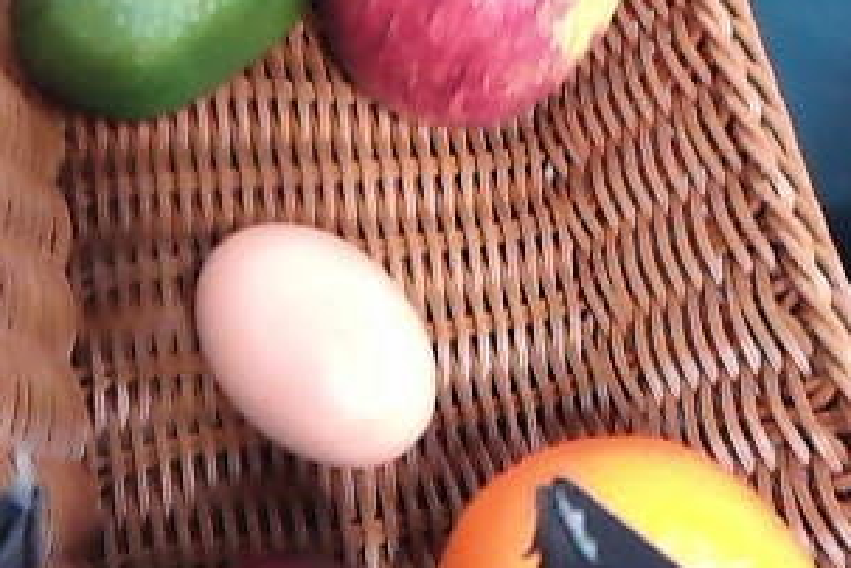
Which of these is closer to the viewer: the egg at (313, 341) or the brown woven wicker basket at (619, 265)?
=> egg
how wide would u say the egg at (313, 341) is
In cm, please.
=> 5.9
